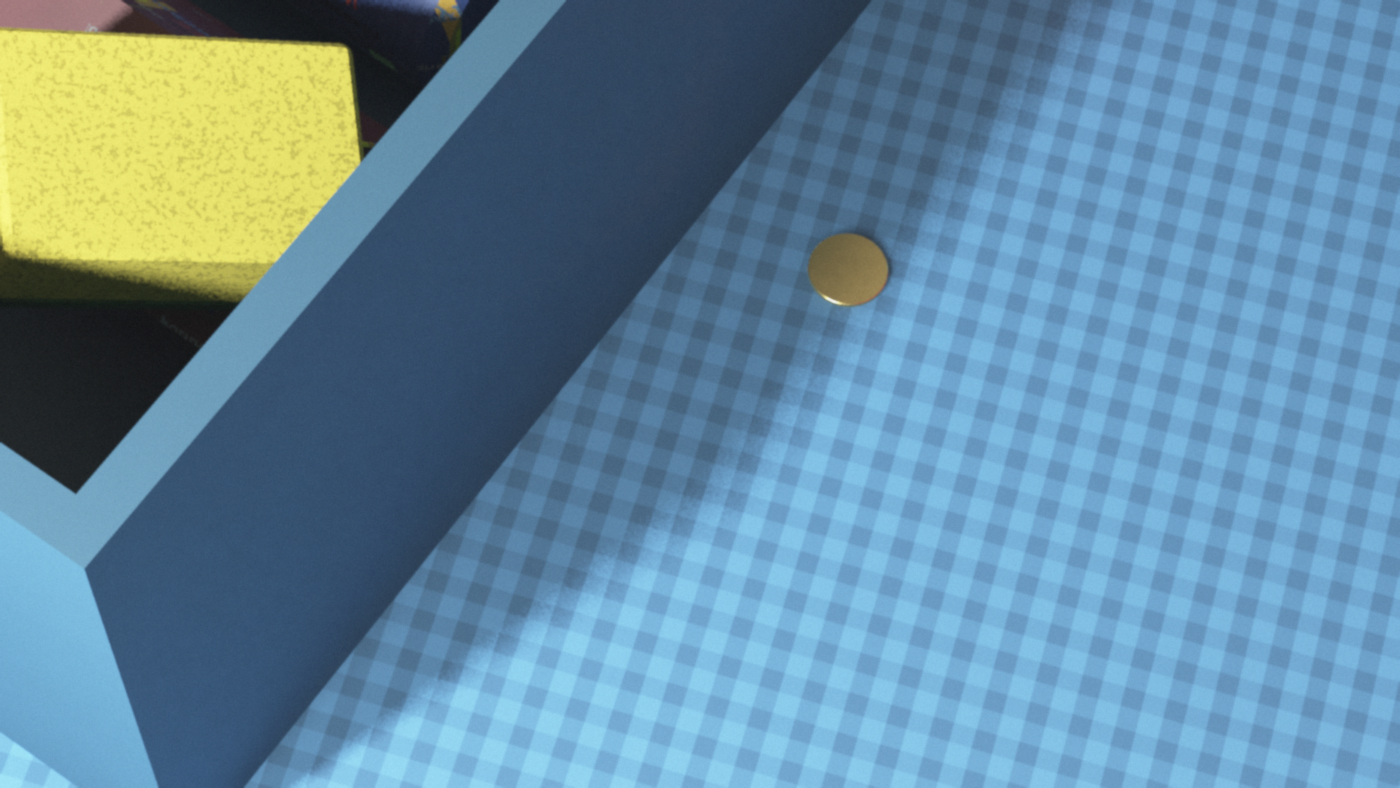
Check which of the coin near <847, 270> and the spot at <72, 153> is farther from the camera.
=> coin near <847, 270>
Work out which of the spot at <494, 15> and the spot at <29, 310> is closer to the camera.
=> spot at <494, 15>
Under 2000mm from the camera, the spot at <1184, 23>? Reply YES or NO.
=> YES.
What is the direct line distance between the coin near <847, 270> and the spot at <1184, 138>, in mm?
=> 119
